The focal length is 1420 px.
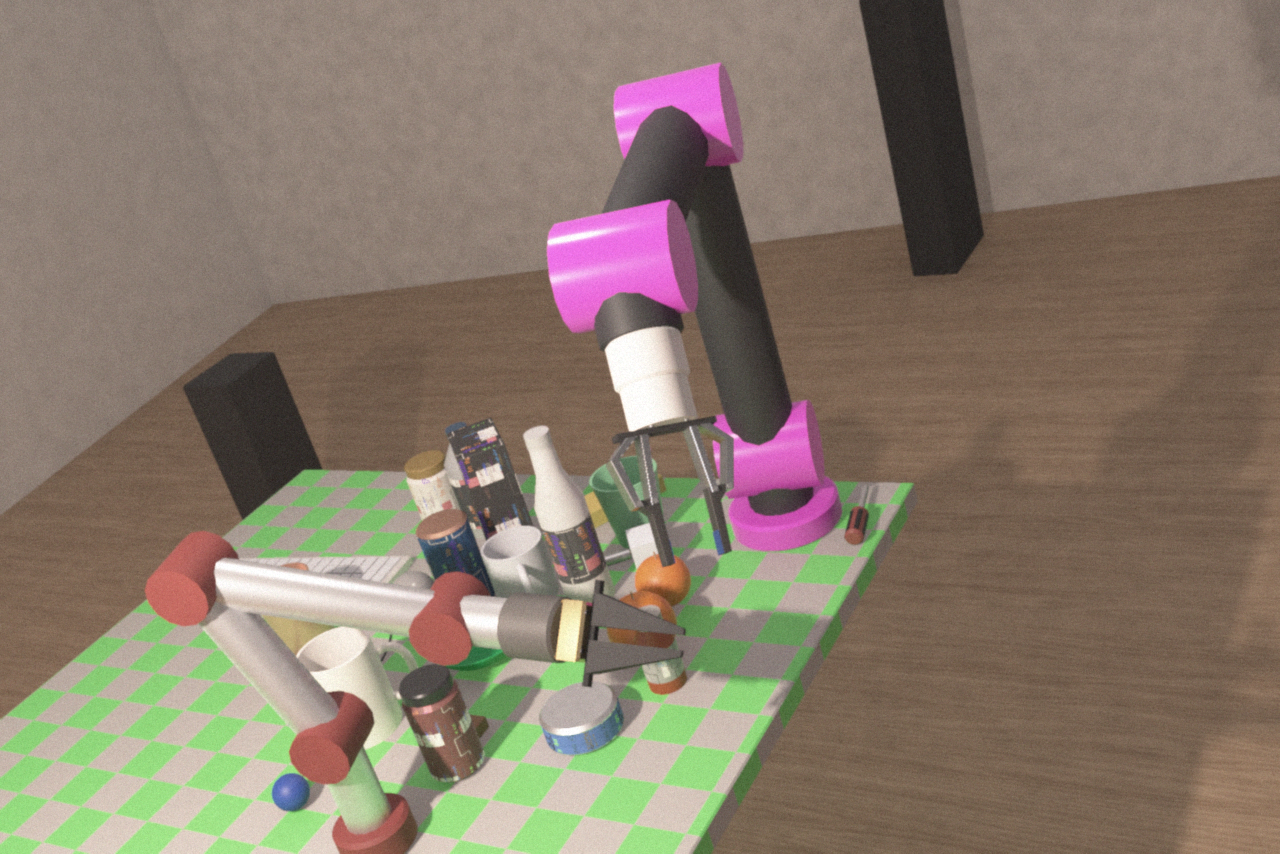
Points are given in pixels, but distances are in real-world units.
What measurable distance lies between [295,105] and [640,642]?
4200 millimetres

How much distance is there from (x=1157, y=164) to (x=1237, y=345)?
3.674 ft

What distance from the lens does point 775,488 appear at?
1.696 m

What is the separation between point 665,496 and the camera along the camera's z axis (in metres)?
1.907

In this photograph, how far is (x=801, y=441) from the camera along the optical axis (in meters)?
1.656

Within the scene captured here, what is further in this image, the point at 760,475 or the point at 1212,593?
the point at 1212,593

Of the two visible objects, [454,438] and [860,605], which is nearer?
[454,438]

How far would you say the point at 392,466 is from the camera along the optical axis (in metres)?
4.021

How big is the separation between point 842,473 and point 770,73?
1.759 metres

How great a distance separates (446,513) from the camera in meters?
1.759

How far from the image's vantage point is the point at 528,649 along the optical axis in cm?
126.9

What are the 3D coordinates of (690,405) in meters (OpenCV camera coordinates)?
(0.046, -0.019, 1.285)

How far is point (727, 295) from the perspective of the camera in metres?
1.576

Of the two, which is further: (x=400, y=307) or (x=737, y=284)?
(x=400, y=307)

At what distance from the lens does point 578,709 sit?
147.4 cm

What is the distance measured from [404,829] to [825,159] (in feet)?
11.730

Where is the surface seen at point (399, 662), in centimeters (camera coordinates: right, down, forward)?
(-29.0, 28.4, 171.5)
